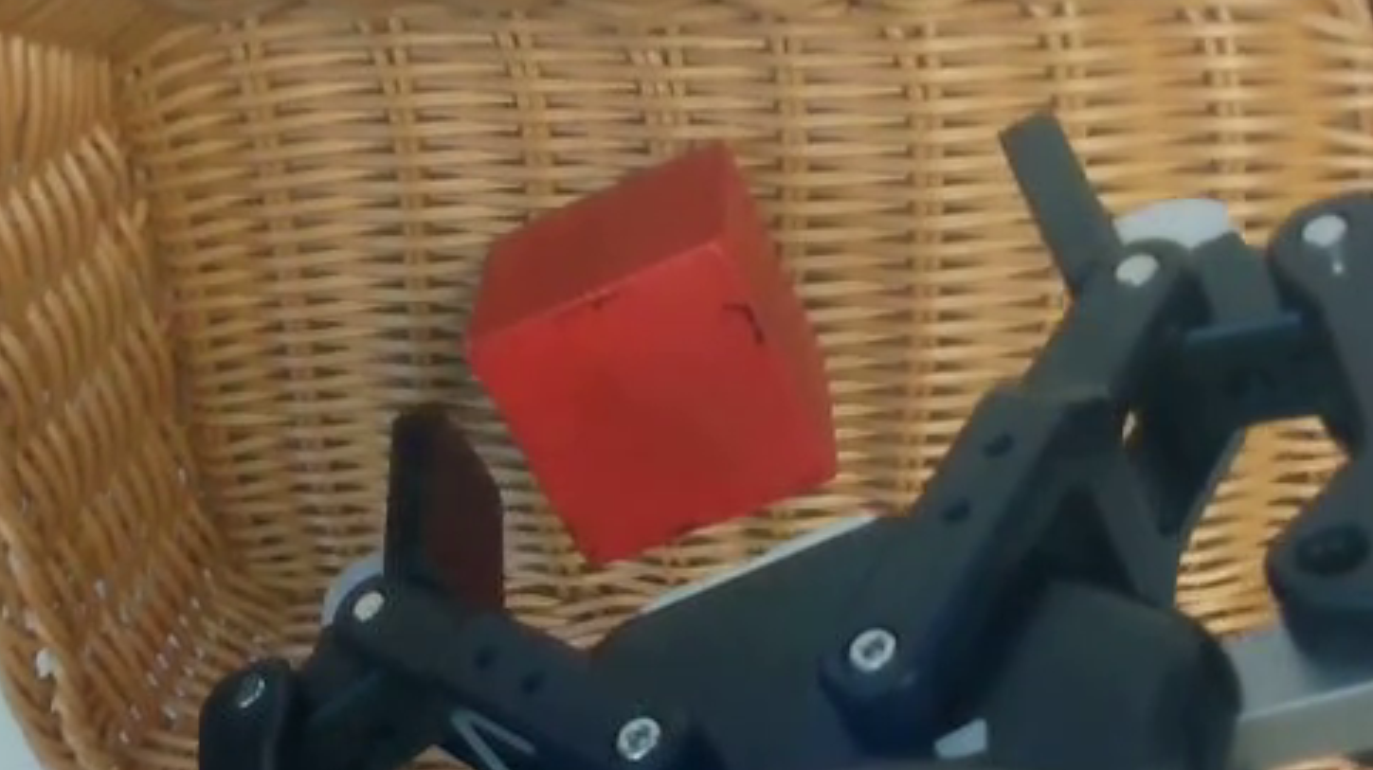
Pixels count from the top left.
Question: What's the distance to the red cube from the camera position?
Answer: 28.9cm

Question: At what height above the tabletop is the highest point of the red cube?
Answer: 6.2cm

